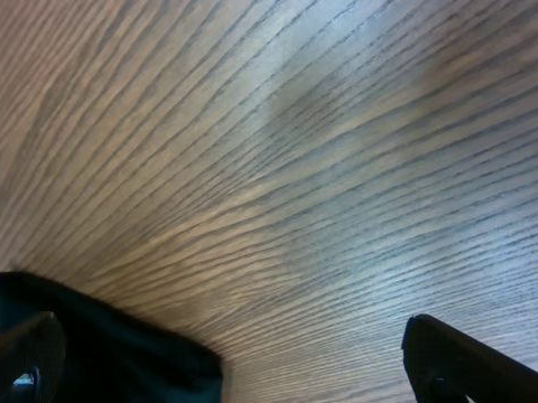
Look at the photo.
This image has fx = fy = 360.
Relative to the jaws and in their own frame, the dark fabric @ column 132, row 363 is 9cm to the left, 19cm down and 16cm forward.
